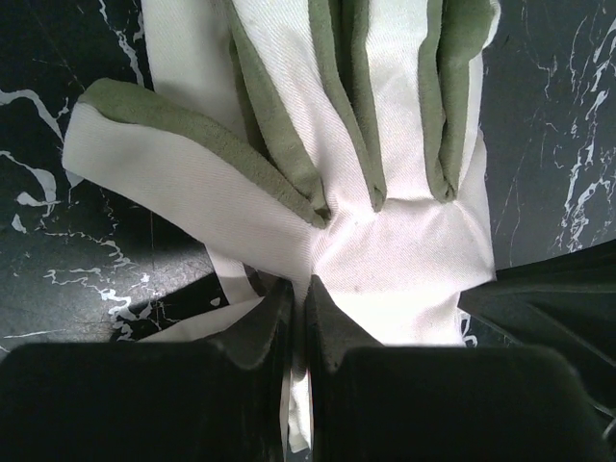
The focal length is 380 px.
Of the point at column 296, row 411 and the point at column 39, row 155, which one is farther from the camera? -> The point at column 296, row 411.
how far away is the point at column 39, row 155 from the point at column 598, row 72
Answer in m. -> About 0.298 m.
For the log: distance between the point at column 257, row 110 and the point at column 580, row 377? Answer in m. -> About 0.100 m.
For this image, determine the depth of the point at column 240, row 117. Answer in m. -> About 0.122 m.
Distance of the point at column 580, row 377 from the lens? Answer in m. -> About 0.032 m.
